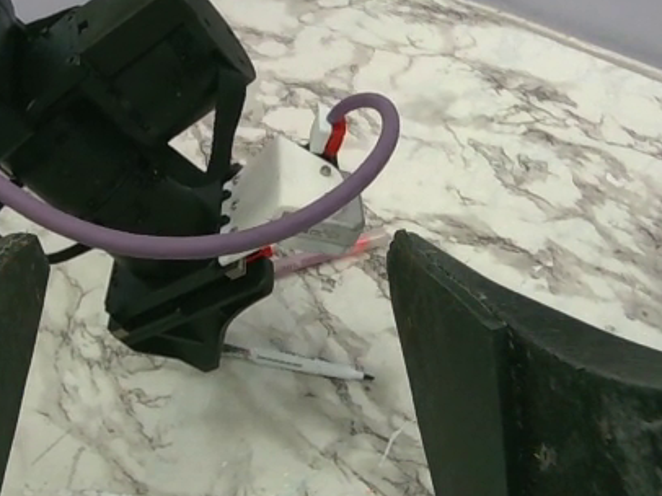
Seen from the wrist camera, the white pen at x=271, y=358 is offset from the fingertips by 3 centimeters to the right.
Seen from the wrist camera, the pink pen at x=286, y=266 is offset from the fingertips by 4 centimeters to the right.
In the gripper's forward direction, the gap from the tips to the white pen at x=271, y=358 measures 10 centimeters.
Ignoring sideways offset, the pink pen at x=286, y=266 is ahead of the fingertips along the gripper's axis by 17 centimeters.
